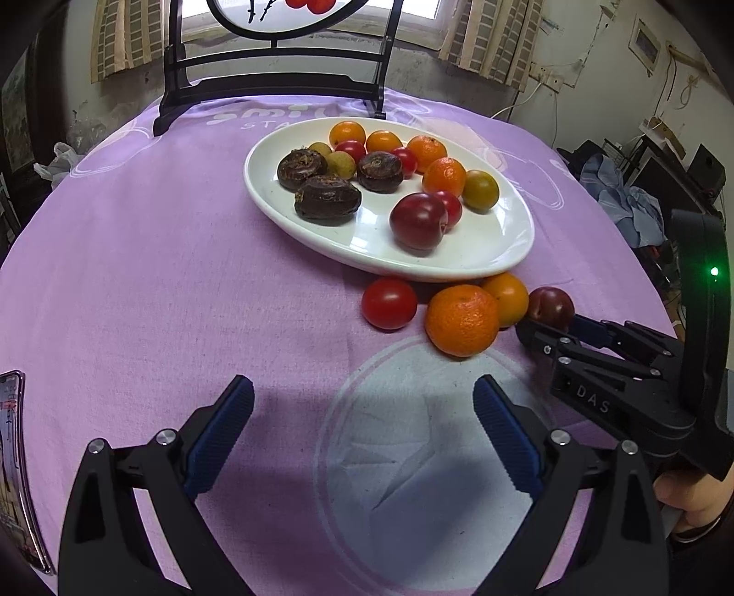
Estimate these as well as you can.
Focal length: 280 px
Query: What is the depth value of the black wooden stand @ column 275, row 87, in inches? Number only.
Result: 13.1
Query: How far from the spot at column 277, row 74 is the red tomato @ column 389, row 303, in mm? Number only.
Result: 422
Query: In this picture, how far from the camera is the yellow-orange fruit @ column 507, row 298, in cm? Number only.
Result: 16.3
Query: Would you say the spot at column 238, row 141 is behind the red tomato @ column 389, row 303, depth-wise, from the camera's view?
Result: Yes
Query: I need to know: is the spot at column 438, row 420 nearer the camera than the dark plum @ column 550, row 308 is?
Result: Yes
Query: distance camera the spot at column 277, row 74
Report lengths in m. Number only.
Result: 0.320
